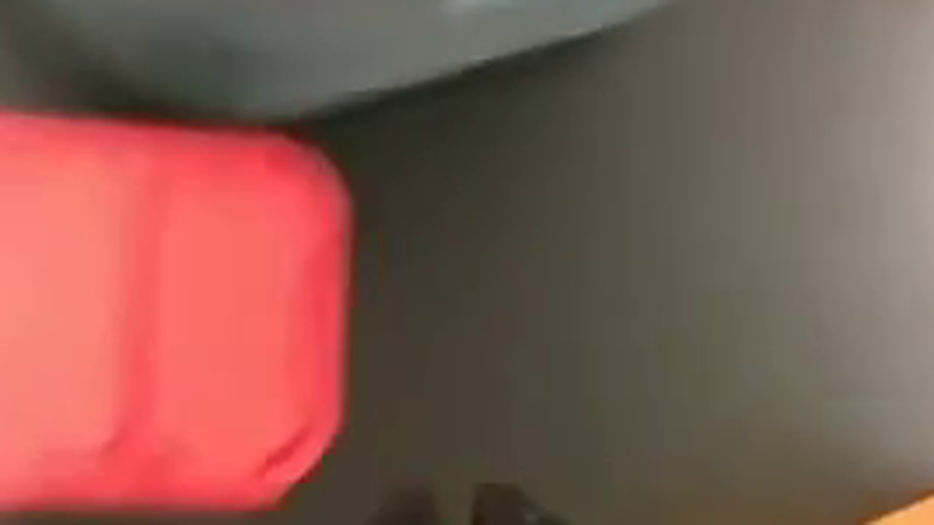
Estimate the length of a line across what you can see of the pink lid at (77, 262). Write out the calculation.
True size: about 5.0 cm
Endpoints: (66, 509), (84, 121)
Size in pixels = sqrt((84 - 66)^2 + (509 - 121)^2) = 388 px
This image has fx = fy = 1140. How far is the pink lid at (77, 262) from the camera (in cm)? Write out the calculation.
Distance = focal length * true size / size in pixels = 1140 * 5.0 / 388 = 14.7 cm
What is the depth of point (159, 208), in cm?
14.6
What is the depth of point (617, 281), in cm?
25.5
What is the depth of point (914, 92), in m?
0.279
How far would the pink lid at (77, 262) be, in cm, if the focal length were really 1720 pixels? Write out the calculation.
Distance = focal length * true size / size in pixels = 1720 * 5.0 / 388 = 22.2 cm
